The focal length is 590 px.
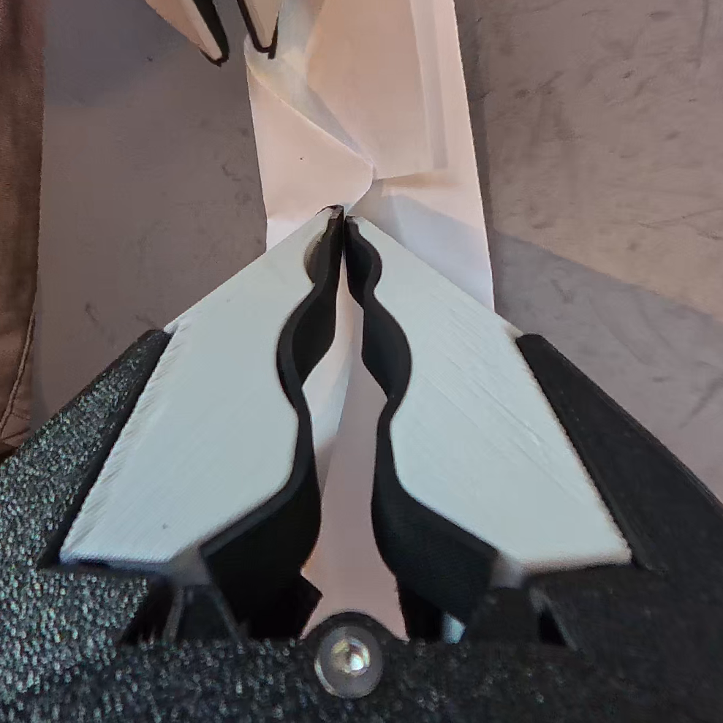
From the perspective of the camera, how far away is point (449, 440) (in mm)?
80

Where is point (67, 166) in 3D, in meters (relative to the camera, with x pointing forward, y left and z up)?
(0.236, 0.124, 0.084)

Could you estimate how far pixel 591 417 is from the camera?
0.08m

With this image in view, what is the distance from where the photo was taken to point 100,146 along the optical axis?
219 millimetres

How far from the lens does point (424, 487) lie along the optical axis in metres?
0.07

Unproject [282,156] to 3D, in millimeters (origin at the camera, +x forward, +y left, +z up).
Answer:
(161, 23, 60)

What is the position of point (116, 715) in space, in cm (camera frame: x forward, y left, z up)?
(5.2, 2.0, -2.8)

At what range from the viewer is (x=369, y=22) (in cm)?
13.5

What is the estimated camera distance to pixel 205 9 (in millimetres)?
129

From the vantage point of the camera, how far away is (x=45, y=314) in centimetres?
27.0

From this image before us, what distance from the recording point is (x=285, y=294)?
105 millimetres

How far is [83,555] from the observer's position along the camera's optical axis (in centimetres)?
6.7
